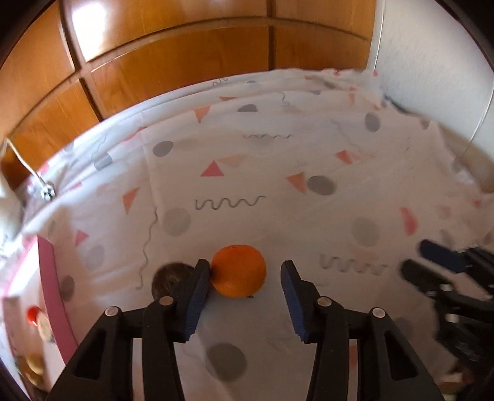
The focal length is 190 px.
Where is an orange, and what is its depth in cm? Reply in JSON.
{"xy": [237, 266], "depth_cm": 11.2}
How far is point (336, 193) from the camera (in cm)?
18.4
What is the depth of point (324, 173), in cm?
20.0
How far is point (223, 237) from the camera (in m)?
0.17
